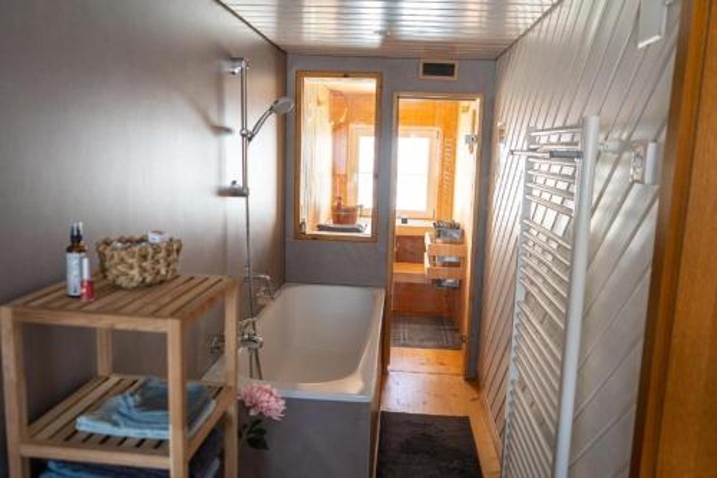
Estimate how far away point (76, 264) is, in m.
1.25
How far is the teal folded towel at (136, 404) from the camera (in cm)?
132.6
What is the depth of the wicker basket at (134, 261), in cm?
134.1
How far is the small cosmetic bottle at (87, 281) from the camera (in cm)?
125.1
